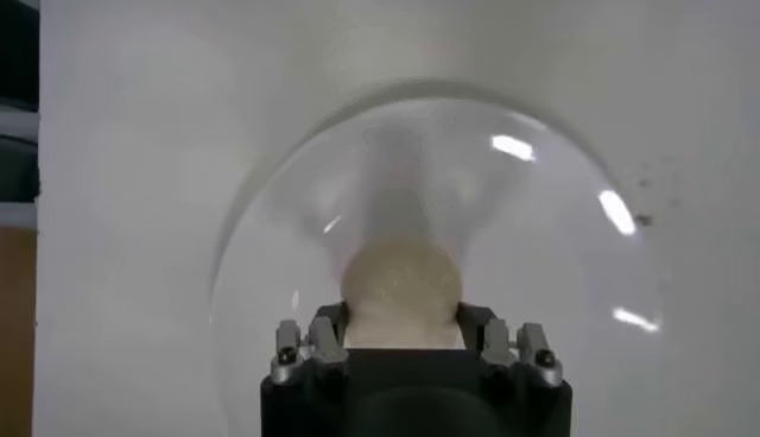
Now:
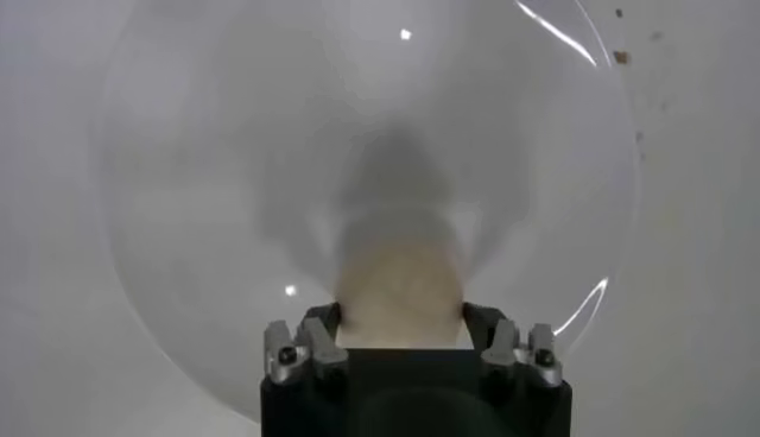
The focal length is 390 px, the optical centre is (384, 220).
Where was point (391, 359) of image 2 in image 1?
on the gripper
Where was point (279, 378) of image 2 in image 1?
on the gripper
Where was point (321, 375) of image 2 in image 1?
on the gripper
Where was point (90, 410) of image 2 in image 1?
out of view
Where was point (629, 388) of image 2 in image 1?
out of view
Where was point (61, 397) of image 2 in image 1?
out of view
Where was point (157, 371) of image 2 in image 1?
out of view
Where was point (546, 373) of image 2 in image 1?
on the gripper
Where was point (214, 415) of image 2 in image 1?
out of view
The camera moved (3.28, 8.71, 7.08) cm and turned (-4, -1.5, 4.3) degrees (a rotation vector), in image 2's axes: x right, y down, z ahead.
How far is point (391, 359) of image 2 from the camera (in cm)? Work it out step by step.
Match in image 1: it moves with the camera, so can't triangulate
Estimated depth ~ 15.8 cm
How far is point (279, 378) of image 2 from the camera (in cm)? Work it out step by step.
Match in image 1: it moves with the camera, so can't triangulate
Estimated depth ~ 14.2 cm
